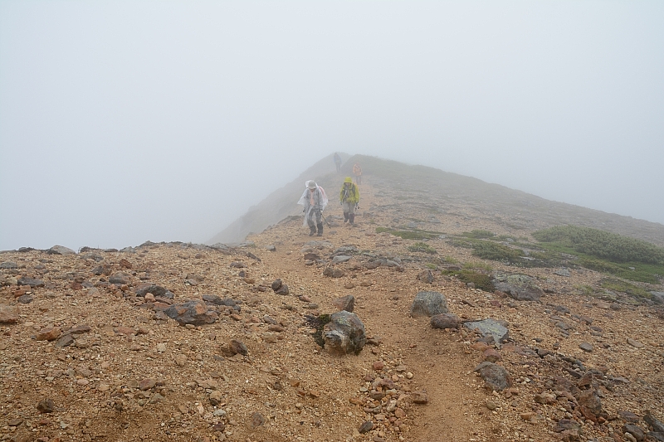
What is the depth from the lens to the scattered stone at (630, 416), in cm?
546.1
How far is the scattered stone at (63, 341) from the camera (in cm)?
519.3
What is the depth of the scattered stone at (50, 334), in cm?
522.7
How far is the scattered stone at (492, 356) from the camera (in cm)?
659.0
